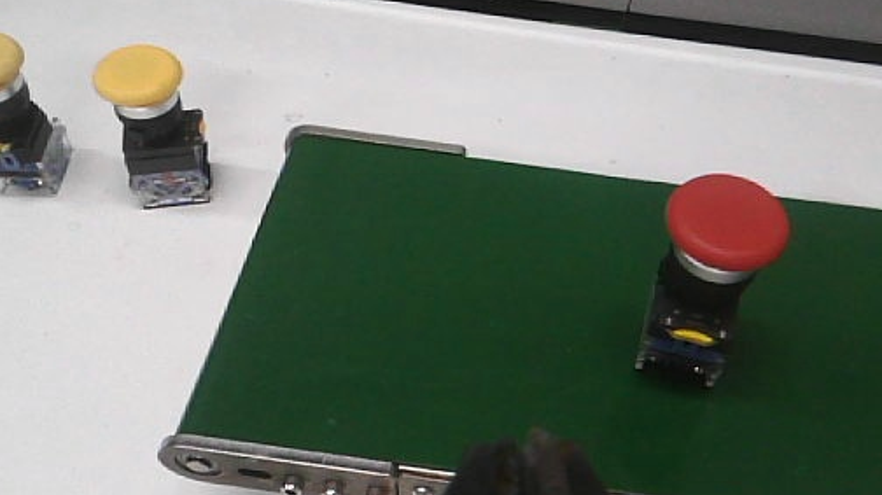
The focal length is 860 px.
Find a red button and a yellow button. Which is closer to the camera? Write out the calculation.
Red button: pixel (725, 219), depth ~ 26.9 cm
Yellow button: pixel (142, 74), depth ~ 38.5 cm
Compare the depths: 26.9 < 38.5
Answer: red button
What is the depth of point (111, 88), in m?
0.379
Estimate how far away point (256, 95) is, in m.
0.491
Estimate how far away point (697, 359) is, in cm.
30.2
